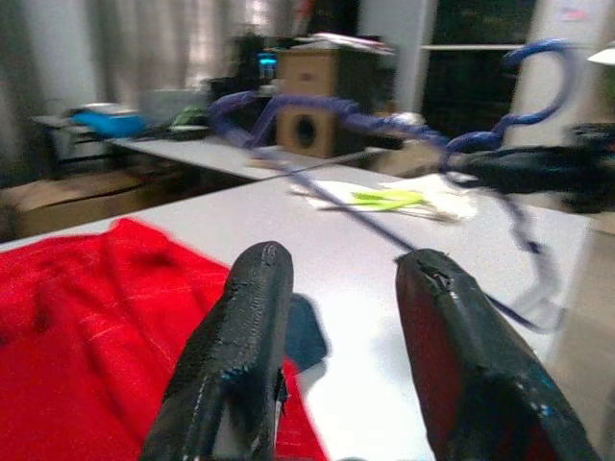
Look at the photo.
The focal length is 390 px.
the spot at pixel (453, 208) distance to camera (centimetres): 79.6
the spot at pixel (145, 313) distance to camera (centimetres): 28.9
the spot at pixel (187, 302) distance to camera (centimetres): 33.0
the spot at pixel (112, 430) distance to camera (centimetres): 21.4
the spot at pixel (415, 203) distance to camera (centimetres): 85.1
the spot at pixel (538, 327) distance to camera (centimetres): 45.2
